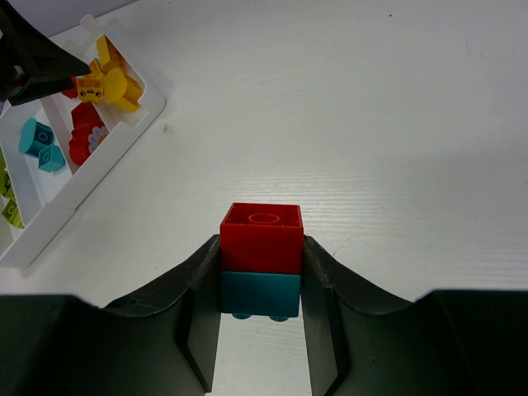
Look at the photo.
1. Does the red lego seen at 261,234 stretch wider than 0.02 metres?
Yep.
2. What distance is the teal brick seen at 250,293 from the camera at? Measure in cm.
12.9 centimetres.
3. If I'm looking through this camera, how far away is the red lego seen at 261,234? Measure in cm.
12.5 centimetres.
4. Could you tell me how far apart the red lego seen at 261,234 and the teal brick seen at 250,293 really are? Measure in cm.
2.5 centimetres.
